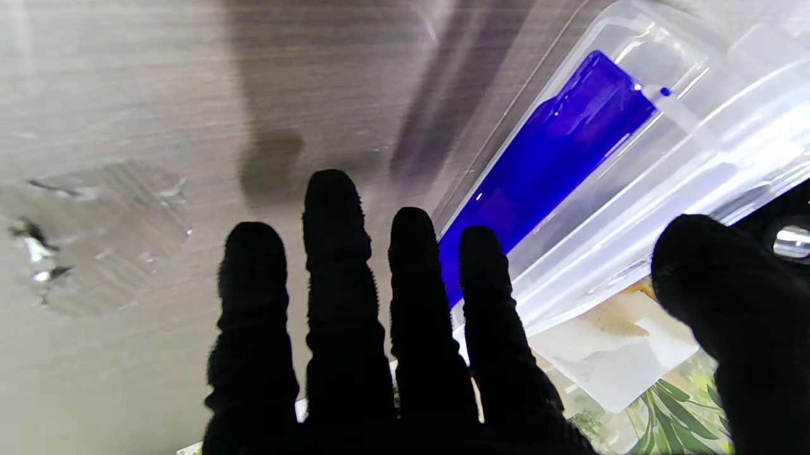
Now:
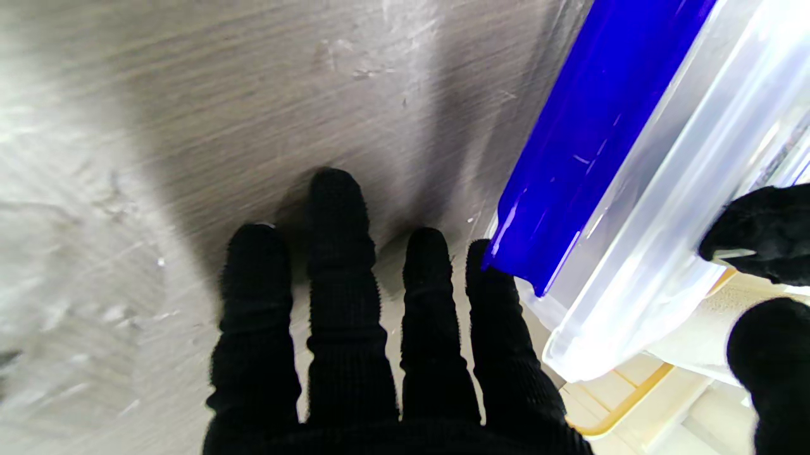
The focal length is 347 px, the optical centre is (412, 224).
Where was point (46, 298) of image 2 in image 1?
[105, 241]
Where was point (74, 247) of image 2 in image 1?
[137, 218]
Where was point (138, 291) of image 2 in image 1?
[166, 245]
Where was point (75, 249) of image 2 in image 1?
[137, 219]
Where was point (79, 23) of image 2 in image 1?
[197, 108]
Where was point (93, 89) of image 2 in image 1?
[190, 141]
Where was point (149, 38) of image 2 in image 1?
[239, 119]
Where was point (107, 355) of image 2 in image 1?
[129, 276]
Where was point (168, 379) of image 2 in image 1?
[161, 293]
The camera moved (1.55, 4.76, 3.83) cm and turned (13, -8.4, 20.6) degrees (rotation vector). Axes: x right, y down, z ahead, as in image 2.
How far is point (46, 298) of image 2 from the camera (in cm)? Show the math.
Match in image 1: (105, 241)
Lens distortion: too large to triangulate
Depth by eye ≈ 8.2 cm
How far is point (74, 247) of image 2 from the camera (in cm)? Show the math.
Match in image 1: (137, 218)
Lens distortion: small
Corrected for the turn = (137, 218) rotated by (-13, 8.4, -20.6) degrees = (228, 378)
Disparity in x = 228 - 74 = 154 px
Pixels from centre = 228 - 412 = -184 px
Depth = (focal length · move right - pixels from centre · move ahead) / disparity = (347 · 1.55 - (-184) · 3.83) / 154 = (537.85 - (-704.72)) / 154 = 1242.57 / 154 = 8.1 cm
